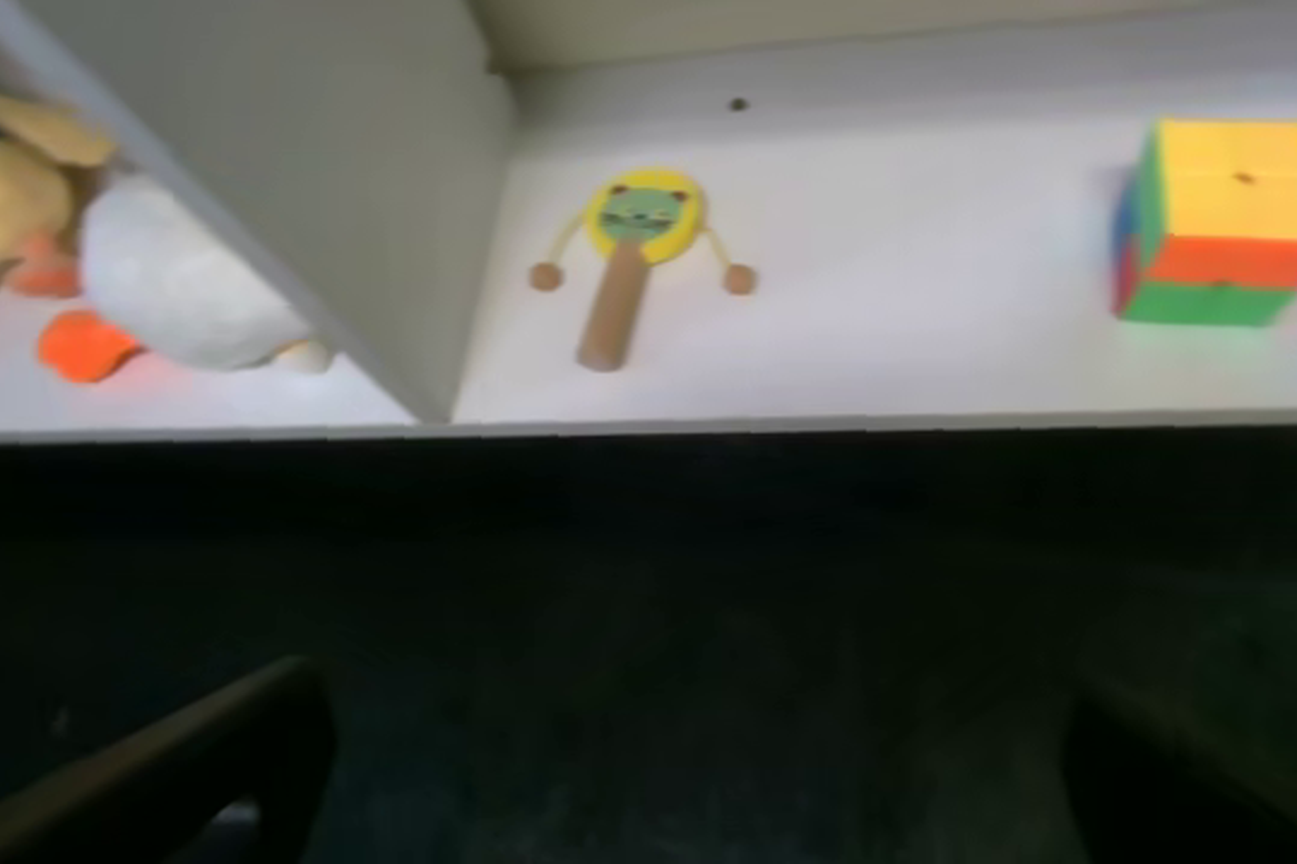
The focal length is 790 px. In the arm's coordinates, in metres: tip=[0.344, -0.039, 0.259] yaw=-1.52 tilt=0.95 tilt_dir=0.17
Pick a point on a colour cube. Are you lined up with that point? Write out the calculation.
Colour cube: pixel (1228, 237)
Spot straight below the gripper: (804, 779)
Offset right in the image ≈ 0.145 m
Offset up in the image ≈ 0.155 m
Image right, in the arm's axes = (cos(yaw), sin(yaw)) = (cos(-1.52), sin(-1.52)) = (0.051, -0.999)
Image up, in the arm's axes = (-sin(yaw), cos(yaw)) = (0.999, 0.051)
Move = offset right · image right + offset up · image up = 0.145 · (0.051, -0.999) + 0.155 · (0.999, 0.051) = (0.162, -0.137) m
Target = tip + move = (0.344, -0.039) + (0.162, -0.137) = (0.506, -0.176) m
Distance to move = √(0.162² + (-0.137)²) = 0.212 m
Lined up (within 0.02 m)? 0.212 ≥ 0.02, so no
